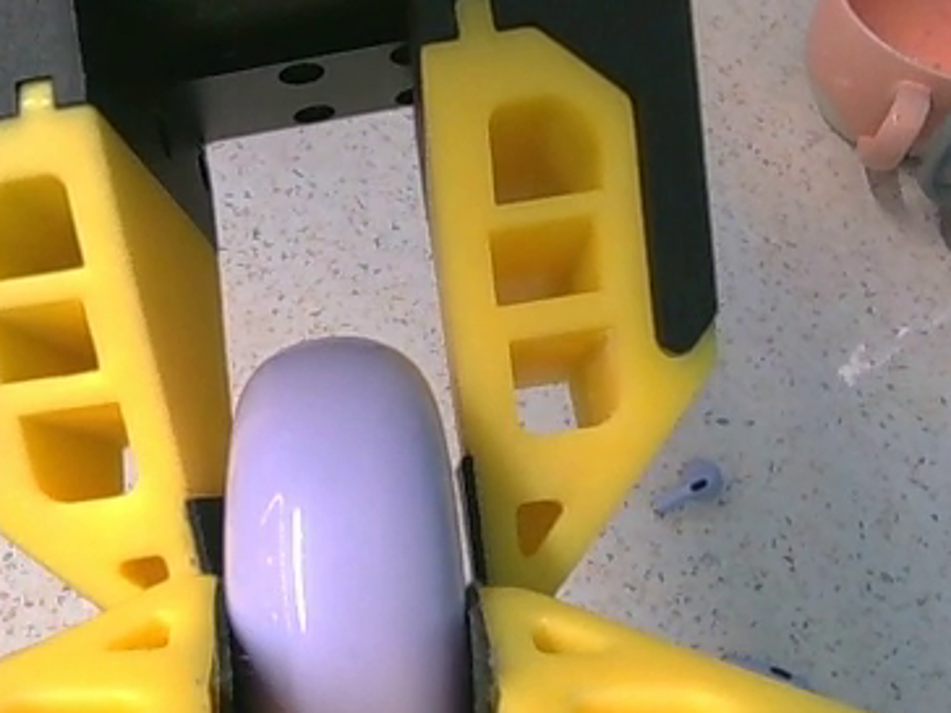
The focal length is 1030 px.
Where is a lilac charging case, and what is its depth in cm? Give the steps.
Position in the image: (343, 500)
Edge pixels: (225, 605), (468, 605)
Size in pixels = 468 - 225 = 243 px
Physical size ≈ 1.9 cm
Depth = focal length · physical size / size in pixels = 1030 · 1.9 / 243 = 8.1 cm
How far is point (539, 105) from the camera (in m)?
0.099
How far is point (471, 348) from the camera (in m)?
0.100
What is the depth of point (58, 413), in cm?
10.2
